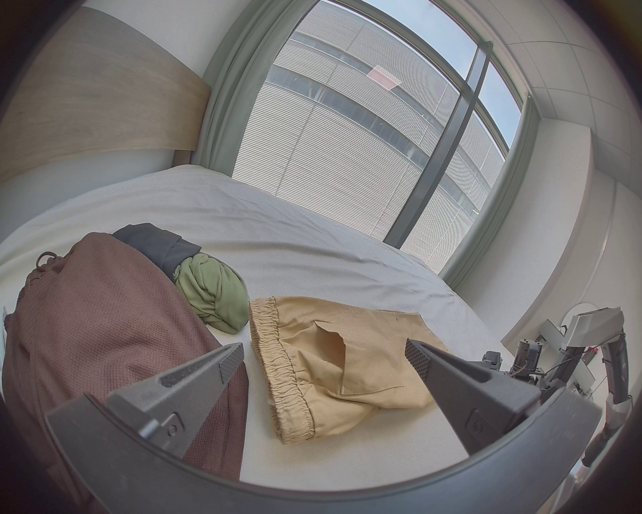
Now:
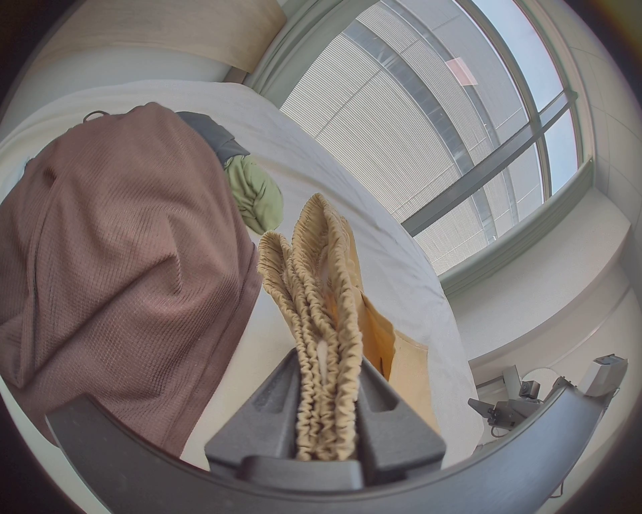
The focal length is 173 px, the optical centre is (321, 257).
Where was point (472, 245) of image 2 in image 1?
[458, 231]
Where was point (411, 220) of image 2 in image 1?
[393, 230]
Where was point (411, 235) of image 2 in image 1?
[398, 247]
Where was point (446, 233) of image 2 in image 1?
[429, 231]
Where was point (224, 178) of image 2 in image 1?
[177, 292]
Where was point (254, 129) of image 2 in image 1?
[207, 211]
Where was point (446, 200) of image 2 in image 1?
[417, 202]
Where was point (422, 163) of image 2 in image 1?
[380, 178]
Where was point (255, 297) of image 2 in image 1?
[245, 410]
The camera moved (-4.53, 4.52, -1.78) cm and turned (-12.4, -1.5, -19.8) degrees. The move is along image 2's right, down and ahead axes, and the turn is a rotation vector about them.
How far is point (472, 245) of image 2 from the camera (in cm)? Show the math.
Same point in image 1: (458, 231)
Lens distortion: too large to triangulate
Depth ≈ 140.9 cm
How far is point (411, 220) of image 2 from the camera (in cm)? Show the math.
Same point in image 1: (393, 230)
Lens distortion: too large to triangulate
Depth ≈ 138.6 cm
